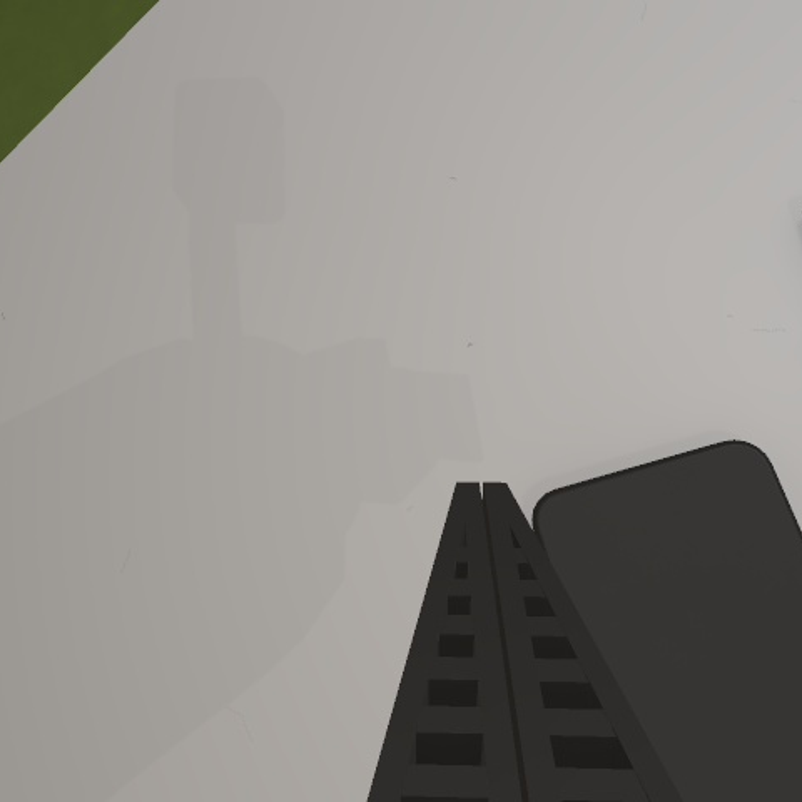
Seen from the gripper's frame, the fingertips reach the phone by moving 71 mm to the right, 67 mm down and 32 mm forward.
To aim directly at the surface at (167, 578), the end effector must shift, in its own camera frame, down.
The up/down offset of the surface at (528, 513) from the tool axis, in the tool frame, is 56 mm down.
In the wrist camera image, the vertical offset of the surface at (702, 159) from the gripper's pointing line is 39 mm up.
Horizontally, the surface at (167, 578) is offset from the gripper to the left.
